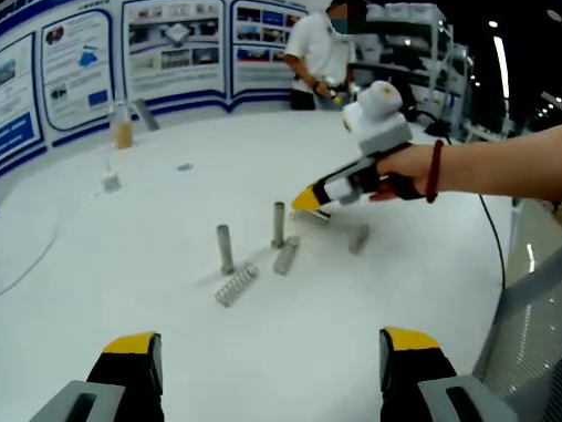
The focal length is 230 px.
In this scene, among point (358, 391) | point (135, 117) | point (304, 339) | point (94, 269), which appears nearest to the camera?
point (358, 391)

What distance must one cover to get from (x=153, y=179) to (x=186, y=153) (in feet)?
0.552

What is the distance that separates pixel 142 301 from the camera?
7.77 inches

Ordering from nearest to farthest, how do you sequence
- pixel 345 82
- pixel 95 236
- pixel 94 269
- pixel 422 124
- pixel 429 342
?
pixel 429 342 < pixel 94 269 < pixel 95 236 < pixel 345 82 < pixel 422 124

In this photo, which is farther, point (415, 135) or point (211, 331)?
point (415, 135)

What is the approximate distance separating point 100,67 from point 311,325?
7.454ft

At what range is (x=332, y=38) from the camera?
4.028 ft

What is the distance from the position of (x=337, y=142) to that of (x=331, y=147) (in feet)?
0.269

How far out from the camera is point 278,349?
171 mm

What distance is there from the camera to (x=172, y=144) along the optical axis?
0.671 m

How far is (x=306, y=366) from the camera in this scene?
6.24 inches

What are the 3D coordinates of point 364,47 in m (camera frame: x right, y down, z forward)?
(0.989, -1.894, 2.103)

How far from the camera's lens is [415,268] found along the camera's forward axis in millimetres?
255

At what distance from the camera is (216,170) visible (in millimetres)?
484

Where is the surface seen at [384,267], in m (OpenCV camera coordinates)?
(0.125, 0.066, 0.258)

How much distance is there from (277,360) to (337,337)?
58 mm

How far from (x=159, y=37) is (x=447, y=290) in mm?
2364

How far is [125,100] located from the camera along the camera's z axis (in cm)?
154.9

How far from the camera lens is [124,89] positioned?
1.490 m

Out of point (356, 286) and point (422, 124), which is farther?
point (422, 124)

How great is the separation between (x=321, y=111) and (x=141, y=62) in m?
1.583

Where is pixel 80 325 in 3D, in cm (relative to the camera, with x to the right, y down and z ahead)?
(-20.8, 11.7, 15.5)

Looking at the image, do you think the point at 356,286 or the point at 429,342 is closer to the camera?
the point at 429,342
